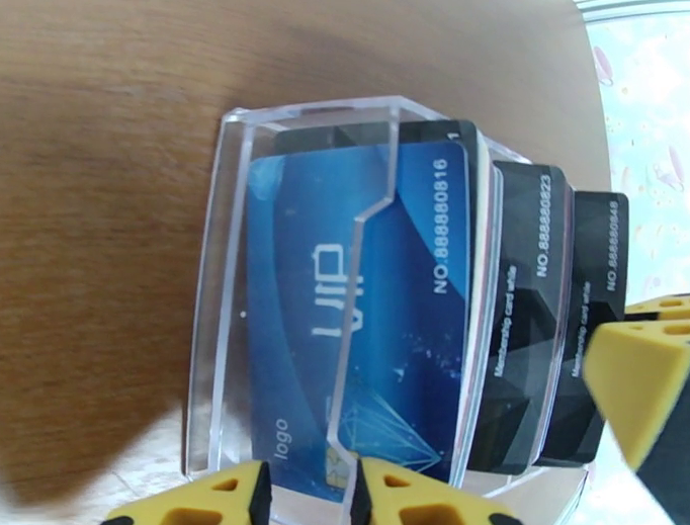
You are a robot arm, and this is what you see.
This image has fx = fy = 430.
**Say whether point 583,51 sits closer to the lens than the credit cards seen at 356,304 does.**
no

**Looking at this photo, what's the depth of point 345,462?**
0.085 meters

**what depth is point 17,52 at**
0.067 meters

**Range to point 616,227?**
0.099 meters

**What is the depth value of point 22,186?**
0.072 meters

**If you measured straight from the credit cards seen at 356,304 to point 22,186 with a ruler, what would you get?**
0.078 meters

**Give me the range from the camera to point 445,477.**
0.078 meters

